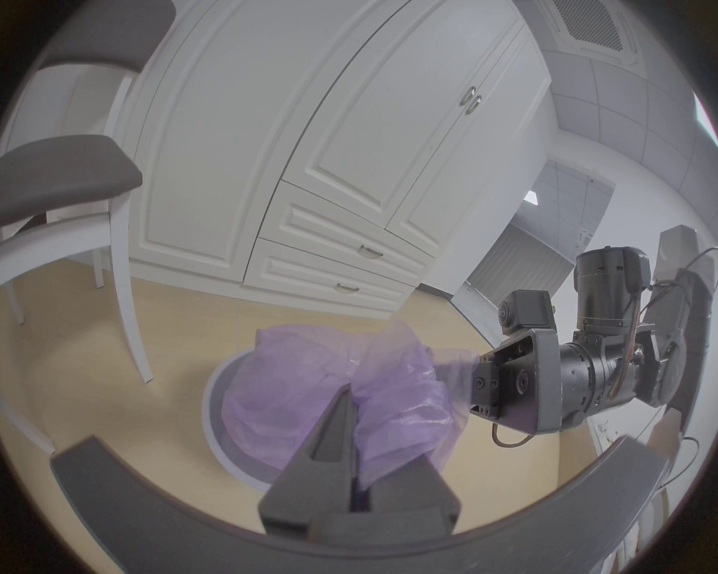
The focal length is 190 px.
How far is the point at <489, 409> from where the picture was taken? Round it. The camera is 10 centimetres from the point at <489, 409>.
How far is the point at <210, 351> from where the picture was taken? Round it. The camera is 43 centimetres from the point at <210, 351>.
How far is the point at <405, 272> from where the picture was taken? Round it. The camera is 90 centimetres from the point at <405, 272>.
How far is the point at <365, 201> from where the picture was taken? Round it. The camera is 60 centimetres from the point at <365, 201>.
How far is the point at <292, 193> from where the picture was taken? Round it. The camera is 49 centimetres from the point at <292, 193>.
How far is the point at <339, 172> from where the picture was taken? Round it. The camera is 51 centimetres from the point at <339, 172>.
